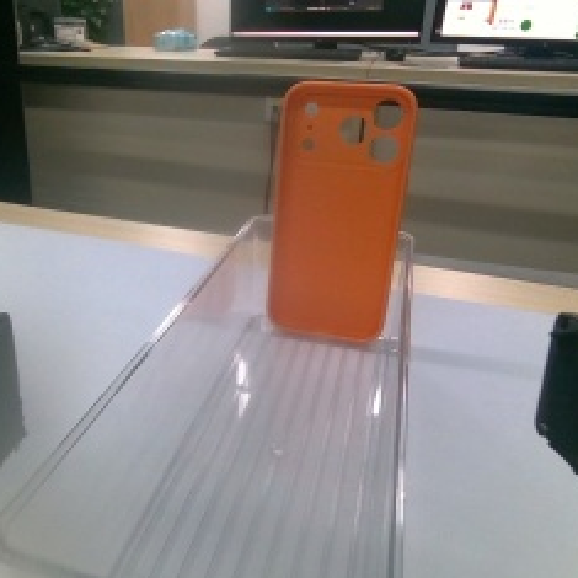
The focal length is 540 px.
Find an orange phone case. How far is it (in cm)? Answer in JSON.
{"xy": [350, 119], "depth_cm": 30.5}
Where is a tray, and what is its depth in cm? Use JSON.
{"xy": [220, 483], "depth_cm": 24.0}
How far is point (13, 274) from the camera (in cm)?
42.9
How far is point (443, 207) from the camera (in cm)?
147.0
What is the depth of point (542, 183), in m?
1.374
